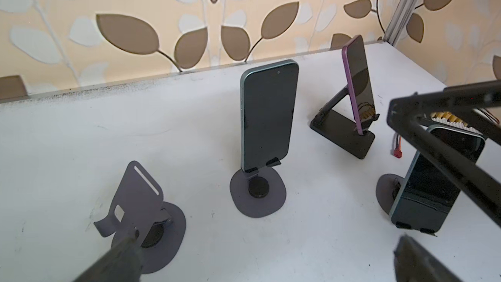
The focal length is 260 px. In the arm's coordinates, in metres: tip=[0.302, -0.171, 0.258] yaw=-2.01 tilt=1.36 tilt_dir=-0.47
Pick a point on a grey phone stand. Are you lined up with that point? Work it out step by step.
Grey phone stand: at (152, 221)
Where the gripper would land if lowered vertically: below the picture
Offset right in the picture ~ -0.092 m
Offset up in the picture ~ 0.090 m
Picture right, in the arm's axes = (cos(yaw), sin(yaw)) = (cos(-2.01), sin(-2.01)) = (-0.425, -0.905)
Picture up, in the arm's axes = (-sin(yaw), cos(yaw)) = (0.905, -0.425)
Move = offset right * picture right + offset up * picture up = -0.092 * (-0.425, -0.905) + 0.090 * (0.905, -0.425) = (0.121, 0.045) m
Target = tip + move = (0.302, -0.171) + (0.121, 0.045) = (0.423, -0.126) m
Distance to move = sqrt(0.121**2 + 0.045**2) = 0.129 m
Lined up (within 0.02 m)? 0.129 >= 0.02, so no
